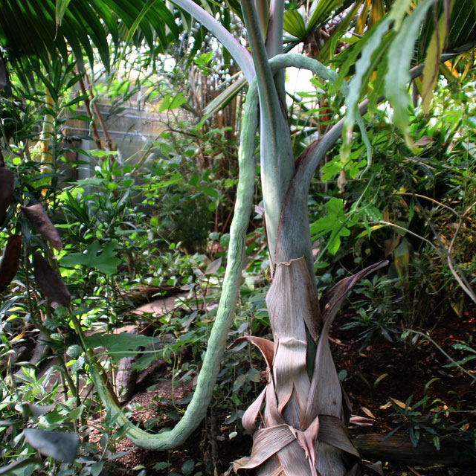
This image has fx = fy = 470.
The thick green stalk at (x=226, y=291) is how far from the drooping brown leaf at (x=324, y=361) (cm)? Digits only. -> 21.5
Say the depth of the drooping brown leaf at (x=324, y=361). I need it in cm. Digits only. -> 84.0
